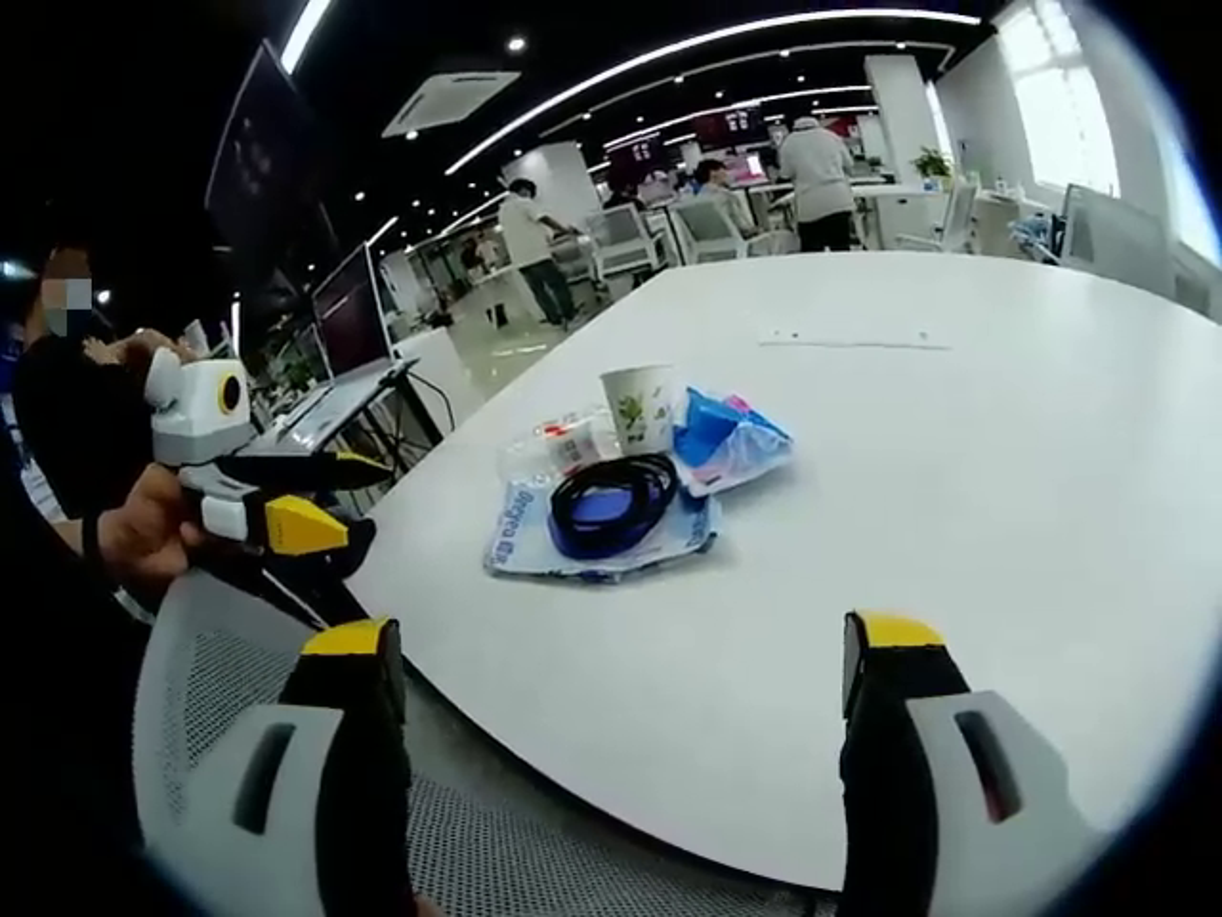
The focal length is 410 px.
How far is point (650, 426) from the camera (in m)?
0.37
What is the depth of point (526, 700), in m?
0.23
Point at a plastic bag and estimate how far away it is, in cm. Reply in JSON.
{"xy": [526, 545], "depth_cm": 35.6}
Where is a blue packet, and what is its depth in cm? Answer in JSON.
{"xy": [726, 440], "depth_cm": 30.3}
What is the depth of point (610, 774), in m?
0.18
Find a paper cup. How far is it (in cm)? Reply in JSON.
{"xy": [640, 405], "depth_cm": 36.2}
